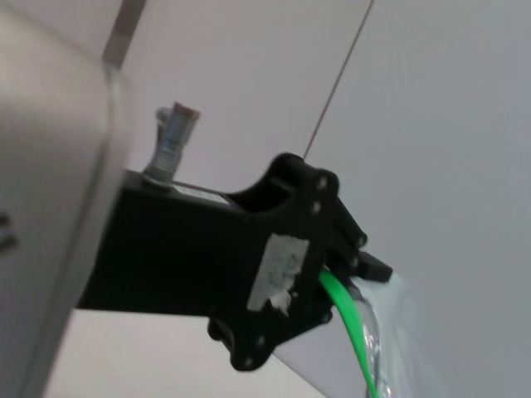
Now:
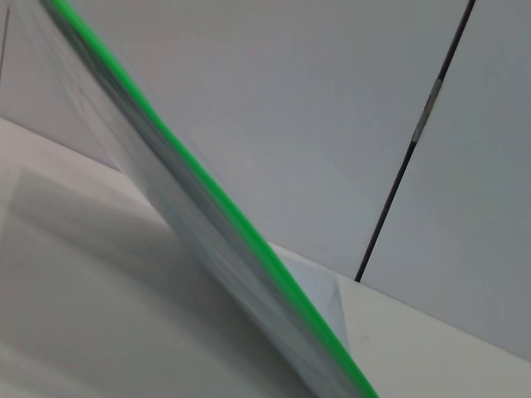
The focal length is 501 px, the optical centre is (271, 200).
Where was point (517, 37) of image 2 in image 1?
out of view
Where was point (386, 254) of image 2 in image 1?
out of view
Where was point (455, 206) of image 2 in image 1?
out of view
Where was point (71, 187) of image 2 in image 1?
out of view
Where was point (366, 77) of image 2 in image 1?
out of view
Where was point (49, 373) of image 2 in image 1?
out of view
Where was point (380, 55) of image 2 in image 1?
out of view
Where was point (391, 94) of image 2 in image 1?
out of view
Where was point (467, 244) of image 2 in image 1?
out of view
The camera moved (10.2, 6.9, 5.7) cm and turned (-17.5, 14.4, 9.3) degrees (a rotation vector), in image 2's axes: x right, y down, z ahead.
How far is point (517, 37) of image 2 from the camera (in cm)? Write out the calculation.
In image 1: out of view, so can't triangulate
Depth ≈ 31.6 cm
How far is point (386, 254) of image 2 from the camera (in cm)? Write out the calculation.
In image 1: out of view, so can't triangulate
Depth ≈ 38.9 cm
